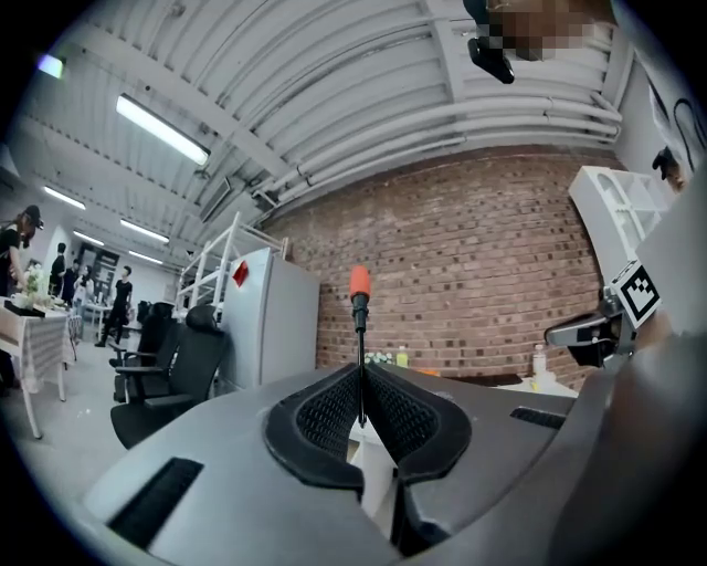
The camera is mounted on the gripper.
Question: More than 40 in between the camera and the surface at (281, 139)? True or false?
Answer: true

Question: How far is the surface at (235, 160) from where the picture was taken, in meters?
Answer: 1.514 m

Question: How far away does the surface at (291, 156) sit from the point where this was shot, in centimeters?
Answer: 159.8 cm

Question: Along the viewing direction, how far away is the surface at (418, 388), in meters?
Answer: 0.071 m

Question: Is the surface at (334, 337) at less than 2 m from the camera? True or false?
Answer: true

